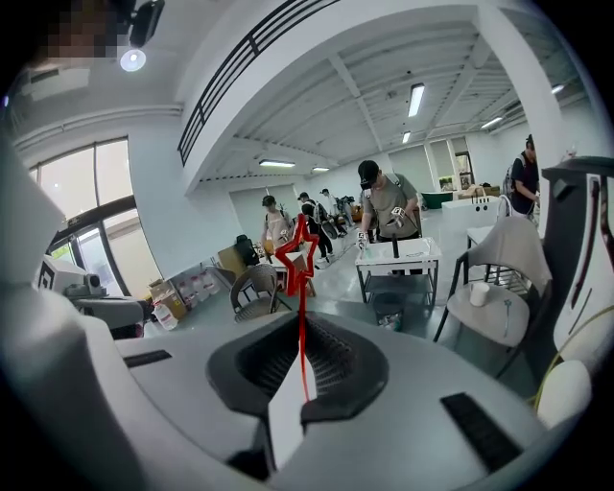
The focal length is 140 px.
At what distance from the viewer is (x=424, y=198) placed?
4443 mm

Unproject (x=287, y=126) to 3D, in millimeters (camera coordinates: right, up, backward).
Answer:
(-332, 2078, -2217)

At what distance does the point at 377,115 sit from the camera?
2.330 m

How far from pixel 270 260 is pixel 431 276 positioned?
6.248ft

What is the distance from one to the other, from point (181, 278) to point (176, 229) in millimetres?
1185

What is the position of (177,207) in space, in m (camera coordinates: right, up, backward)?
(-3.039, 0.777, -2.713)

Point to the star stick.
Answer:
[300,321]

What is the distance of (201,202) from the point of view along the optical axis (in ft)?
10.542

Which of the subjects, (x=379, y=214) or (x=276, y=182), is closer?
(x=379, y=214)

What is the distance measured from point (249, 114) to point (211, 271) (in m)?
1.926

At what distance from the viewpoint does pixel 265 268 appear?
52.55 inches

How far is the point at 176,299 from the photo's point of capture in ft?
6.662

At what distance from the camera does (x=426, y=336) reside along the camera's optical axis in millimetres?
755

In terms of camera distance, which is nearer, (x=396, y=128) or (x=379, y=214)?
(x=379, y=214)

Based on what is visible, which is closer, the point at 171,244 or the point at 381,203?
the point at 381,203

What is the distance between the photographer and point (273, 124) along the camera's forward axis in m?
2.041

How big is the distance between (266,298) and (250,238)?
11.039ft

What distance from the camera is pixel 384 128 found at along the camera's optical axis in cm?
296.7
